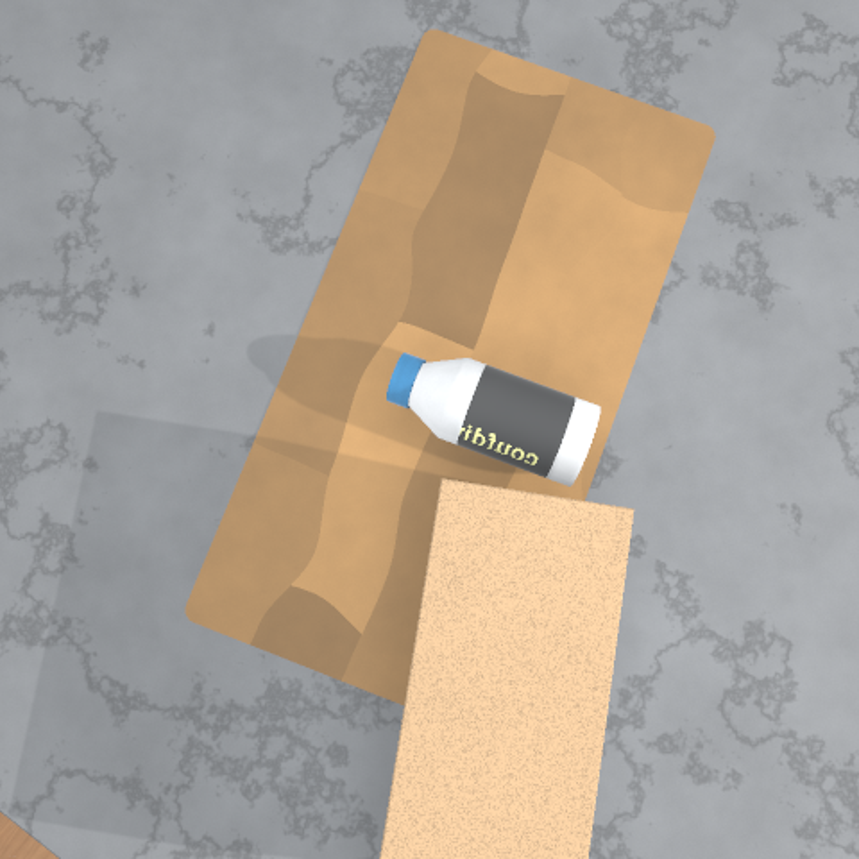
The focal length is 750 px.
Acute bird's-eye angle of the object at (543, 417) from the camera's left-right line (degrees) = 21
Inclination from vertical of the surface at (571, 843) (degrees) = 90
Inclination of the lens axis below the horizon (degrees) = 83
